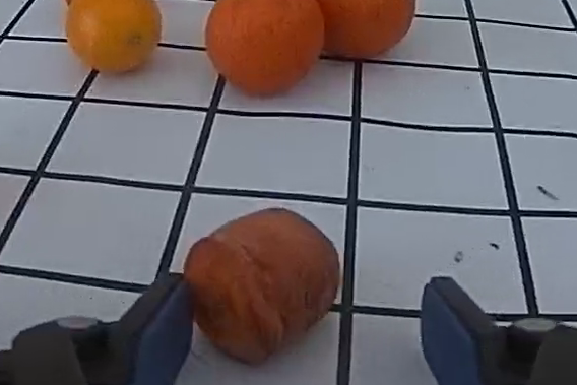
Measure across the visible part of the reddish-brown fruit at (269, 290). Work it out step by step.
Physical size ≈ 3.0 cm
Endpoints: (226, 223), (299, 336)
Size in pixels = √((299 - 226)² + (336 - 223)²) = 135 px
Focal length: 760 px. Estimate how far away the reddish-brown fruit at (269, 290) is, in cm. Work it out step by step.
Distance = focal length × physical size / size in pixels = 760 × 3.0 / 135 = 16.9 cm
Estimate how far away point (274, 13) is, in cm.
24.5
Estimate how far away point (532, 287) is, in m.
0.192
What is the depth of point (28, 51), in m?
0.282
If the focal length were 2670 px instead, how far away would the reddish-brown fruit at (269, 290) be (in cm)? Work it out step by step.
Distance = focal length × physical size / size in pixels = 2670 × 3.0 / 135 = 59.3 cm
